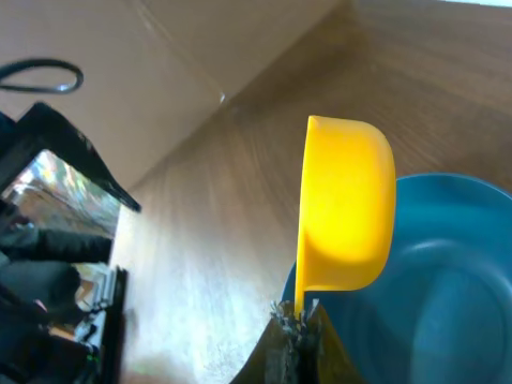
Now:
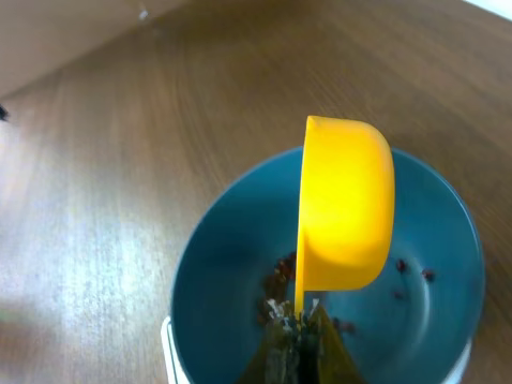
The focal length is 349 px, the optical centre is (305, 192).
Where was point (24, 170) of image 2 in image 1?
[149, 245]
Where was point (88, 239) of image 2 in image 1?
[204, 298]
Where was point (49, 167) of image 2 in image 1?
[168, 240]
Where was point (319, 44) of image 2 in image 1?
[376, 85]
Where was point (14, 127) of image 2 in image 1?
[139, 211]
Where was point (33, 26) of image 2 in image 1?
[144, 128]
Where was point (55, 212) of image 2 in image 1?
[176, 278]
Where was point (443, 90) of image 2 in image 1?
[508, 100]
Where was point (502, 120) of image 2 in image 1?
out of view
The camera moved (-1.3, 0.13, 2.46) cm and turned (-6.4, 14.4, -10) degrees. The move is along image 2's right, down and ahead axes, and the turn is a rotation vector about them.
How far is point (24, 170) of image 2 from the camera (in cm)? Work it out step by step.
Same point in image 1: (149, 245)
Lens distortion: small
Corrected for the turn = (149, 245) rotated by (6.4, -14.4, 10) degrees = (25, 170)
Shift in x = 25 - 24 = 1 px, too small to triangulate
Estimated depth ≈ 54.9 cm
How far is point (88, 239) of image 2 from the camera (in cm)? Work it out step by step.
Same point in image 1: (204, 298)
Lens distortion: small
Corrected for the turn = (204, 298) rotated by (6.4, -14.4, 10) degrees = (88, 238)
Shift in y = 238 - 239 = -1 px, too small to triangulate
Estimated depth ≈ 40.3 cm
